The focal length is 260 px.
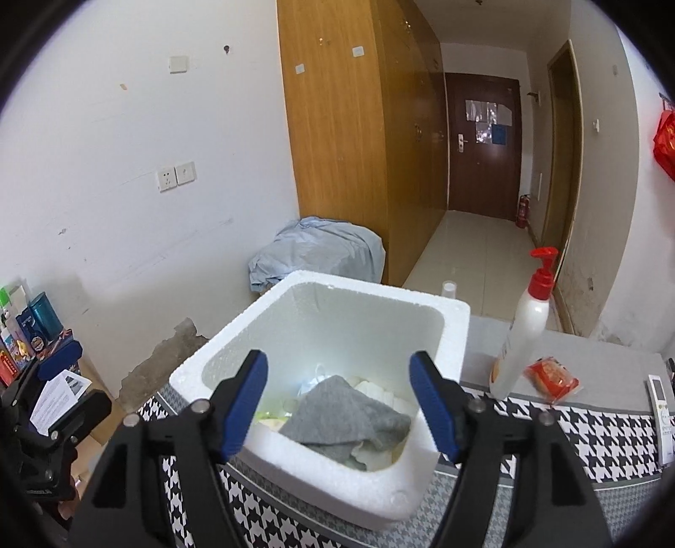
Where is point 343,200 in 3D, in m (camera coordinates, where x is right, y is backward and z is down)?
(0.029, -1.401, -0.487)

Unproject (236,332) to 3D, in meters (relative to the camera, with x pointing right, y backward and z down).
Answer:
(-0.081, -0.192, 0.036)

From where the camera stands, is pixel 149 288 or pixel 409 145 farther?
pixel 409 145

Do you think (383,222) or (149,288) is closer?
(149,288)

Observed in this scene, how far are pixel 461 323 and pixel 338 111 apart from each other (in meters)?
1.327

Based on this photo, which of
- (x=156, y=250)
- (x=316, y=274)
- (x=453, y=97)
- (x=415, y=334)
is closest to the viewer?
(x=415, y=334)

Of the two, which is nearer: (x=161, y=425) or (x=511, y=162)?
(x=161, y=425)

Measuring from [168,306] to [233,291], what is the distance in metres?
0.376

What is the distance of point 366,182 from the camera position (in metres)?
1.270

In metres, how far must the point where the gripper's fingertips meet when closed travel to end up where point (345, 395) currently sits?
0.108

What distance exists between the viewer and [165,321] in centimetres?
94.4

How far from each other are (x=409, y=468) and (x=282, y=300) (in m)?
0.179

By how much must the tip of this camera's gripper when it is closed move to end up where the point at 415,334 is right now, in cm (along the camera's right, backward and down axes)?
(6.7, -8.8, 0.5)

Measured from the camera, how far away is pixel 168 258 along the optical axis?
90.7cm

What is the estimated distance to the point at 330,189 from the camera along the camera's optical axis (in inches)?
55.26

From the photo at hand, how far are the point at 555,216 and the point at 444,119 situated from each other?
177.7 cm

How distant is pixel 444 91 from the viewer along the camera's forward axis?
2443 millimetres

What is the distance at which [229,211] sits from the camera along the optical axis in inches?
44.49

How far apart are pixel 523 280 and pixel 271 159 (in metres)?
2.085

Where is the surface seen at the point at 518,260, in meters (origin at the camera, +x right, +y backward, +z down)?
(1.739, -2.047, -0.253)

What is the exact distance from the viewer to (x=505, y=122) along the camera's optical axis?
2.310m

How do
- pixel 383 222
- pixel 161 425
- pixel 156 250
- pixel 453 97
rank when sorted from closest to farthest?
pixel 161 425
pixel 156 250
pixel 383 222
pixel 453 97

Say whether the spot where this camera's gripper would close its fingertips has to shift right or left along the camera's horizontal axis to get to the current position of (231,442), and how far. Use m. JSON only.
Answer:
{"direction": "left", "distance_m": 0.035}

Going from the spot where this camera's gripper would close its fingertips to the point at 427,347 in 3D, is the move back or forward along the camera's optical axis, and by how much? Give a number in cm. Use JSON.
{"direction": "forward", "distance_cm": 8.5}

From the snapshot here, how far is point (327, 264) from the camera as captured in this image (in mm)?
1154

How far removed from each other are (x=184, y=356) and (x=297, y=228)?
96.0 centimetres

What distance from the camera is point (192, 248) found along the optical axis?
100.1 cm
